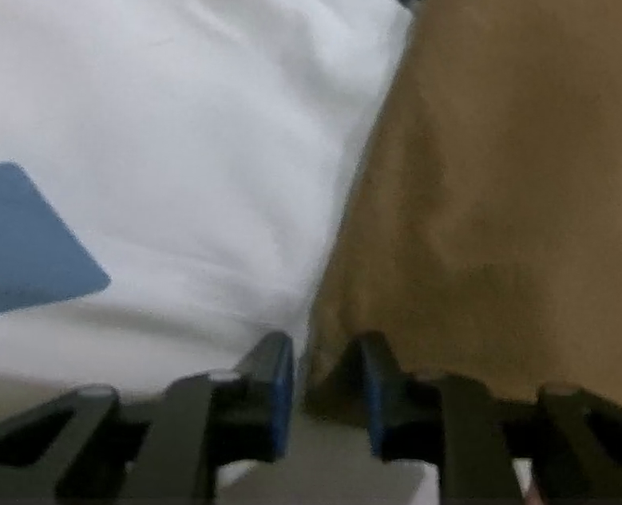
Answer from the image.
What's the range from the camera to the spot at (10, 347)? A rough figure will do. approximately 13 centimeters
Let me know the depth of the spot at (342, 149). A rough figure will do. approximately 16 centimeters
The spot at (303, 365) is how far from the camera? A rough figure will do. approximately 15 centimeters
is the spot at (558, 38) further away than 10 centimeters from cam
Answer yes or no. yes
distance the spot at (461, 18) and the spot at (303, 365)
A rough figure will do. approximately 11 centimeters
